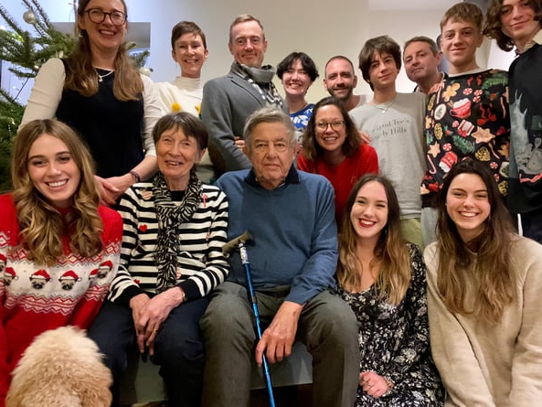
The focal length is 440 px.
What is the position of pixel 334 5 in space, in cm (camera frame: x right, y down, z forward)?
(69, -215, 481)

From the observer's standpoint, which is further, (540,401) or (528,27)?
(528,27)

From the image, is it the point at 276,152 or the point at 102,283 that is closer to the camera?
the point at 102,283

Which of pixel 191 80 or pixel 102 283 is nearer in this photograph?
pixel 102 283

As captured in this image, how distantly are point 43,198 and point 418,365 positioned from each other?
1.69 metres

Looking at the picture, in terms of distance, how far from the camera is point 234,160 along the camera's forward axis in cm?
246

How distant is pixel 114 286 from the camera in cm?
184

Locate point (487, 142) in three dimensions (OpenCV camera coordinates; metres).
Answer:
(1.12, -0.32, 2.28)

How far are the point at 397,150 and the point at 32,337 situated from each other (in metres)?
2.03

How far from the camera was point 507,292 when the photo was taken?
1.81 m

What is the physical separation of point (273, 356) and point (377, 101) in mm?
1727

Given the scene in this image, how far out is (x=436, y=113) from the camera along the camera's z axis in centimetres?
243

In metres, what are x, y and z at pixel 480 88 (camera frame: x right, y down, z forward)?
(1.12, -0.61, 2.34)

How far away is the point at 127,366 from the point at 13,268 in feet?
1.91

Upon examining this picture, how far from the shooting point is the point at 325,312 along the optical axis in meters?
1.80

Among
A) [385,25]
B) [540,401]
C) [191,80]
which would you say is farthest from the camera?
[385,25]

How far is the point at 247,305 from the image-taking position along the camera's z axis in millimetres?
1920

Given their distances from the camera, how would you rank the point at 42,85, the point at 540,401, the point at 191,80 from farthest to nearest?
the point at 191,80 > the point at 42,85 > the point at 540,401

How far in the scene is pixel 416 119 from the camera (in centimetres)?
263

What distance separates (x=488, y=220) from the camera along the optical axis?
6.36 ft

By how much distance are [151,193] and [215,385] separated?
87 cm

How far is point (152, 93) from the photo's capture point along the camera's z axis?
2.33 meters

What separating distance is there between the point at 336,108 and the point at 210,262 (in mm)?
1155
